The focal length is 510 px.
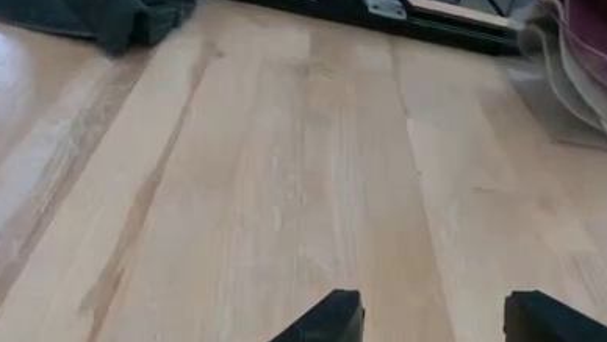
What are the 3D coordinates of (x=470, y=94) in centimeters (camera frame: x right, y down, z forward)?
(18.9, -8.7, 56.0)

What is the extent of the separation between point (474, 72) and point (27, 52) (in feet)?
1.512

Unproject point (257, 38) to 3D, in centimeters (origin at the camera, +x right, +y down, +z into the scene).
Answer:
(-4.6, -14.3, 57.7)

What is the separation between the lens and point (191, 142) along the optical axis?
1.310ft

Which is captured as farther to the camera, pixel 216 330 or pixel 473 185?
pixel 473 185

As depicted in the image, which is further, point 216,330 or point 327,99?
point 327,99

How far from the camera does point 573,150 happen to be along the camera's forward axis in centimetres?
49.7

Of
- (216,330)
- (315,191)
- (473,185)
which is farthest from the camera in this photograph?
(473,185)

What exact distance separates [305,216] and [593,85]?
345mm

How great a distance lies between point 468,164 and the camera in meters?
0.439

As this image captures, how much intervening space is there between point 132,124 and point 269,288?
0.186 m

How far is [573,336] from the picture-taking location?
71 mm

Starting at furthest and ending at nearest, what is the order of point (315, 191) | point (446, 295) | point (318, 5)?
point (318, 5), point (315, 191), point (446, 295)

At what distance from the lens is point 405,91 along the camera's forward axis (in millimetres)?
538

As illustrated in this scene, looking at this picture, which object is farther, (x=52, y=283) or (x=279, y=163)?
(x=279, y=163)

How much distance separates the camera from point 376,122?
47.1 cm

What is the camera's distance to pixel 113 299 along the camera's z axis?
0.276 meters

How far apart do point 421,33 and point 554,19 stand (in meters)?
0.187

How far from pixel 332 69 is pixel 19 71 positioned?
10.76 inches

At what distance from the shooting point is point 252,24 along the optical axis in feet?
1.989

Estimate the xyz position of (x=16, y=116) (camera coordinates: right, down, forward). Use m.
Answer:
(-0.197, -0.036, 0.392)

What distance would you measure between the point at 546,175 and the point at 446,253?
17.6 cm

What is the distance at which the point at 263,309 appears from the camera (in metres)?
0.281
